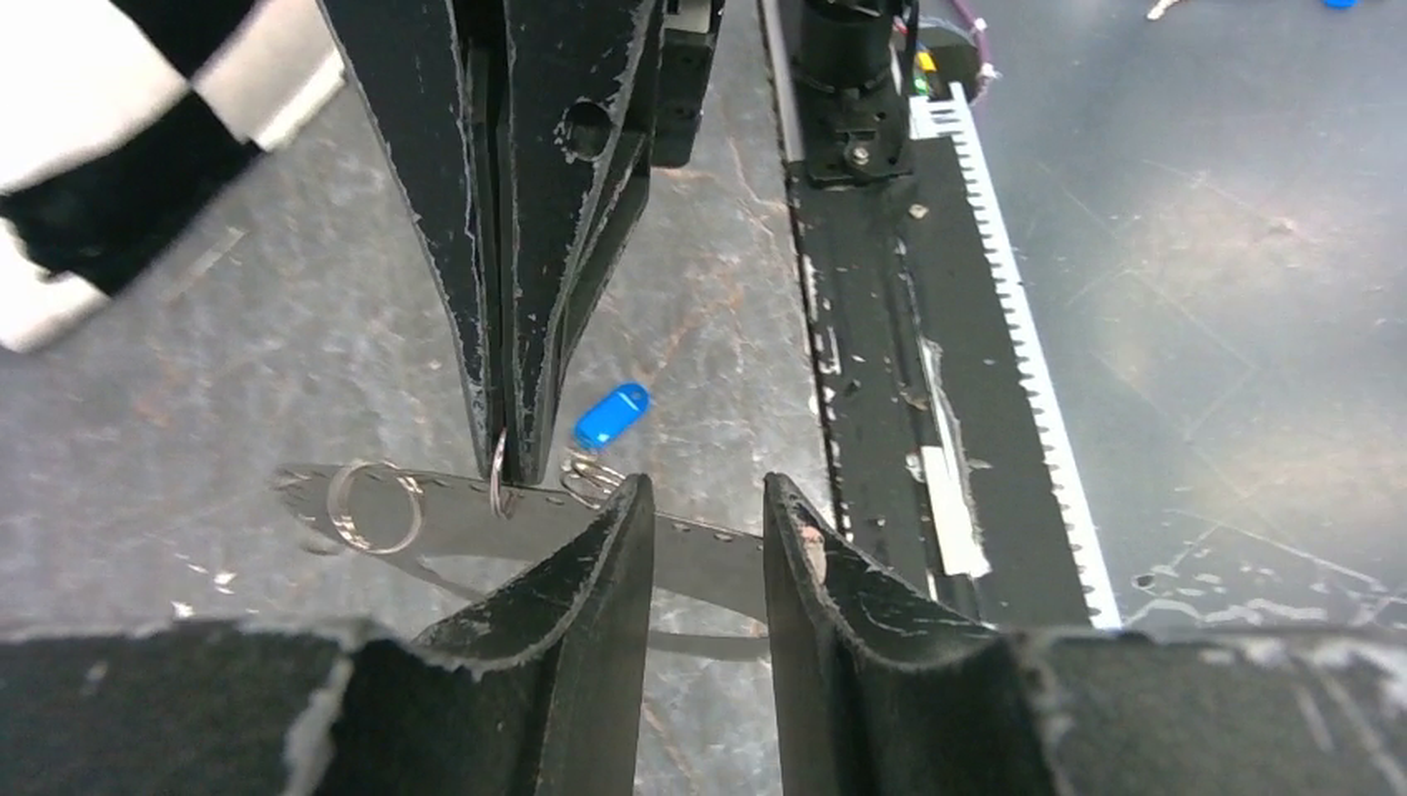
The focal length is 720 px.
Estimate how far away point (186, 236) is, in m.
0.484
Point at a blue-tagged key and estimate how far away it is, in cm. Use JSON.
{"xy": [613, 415], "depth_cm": 40.8}
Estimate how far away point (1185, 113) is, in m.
0.479
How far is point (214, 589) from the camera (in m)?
0.383
